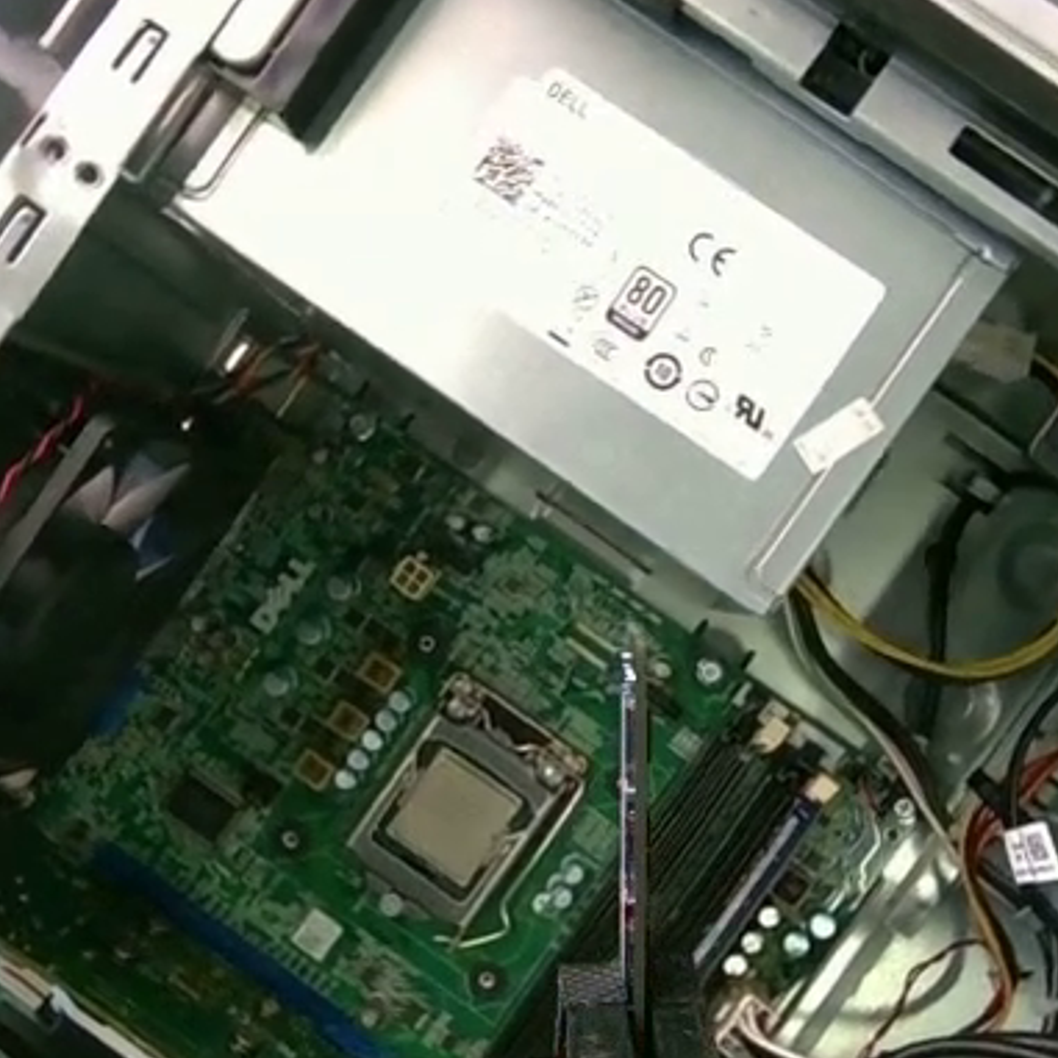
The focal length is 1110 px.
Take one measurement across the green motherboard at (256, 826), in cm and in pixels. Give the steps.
Actual size: about 17.6 cm
Edges: (113, 1021), (493, 504)
Size in the image = sqrt((493 - 113)^2 + (1021 - 504)^2) = 642 px
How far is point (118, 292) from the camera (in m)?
0.222
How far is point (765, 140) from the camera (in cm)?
19.8
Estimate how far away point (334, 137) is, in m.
0.202
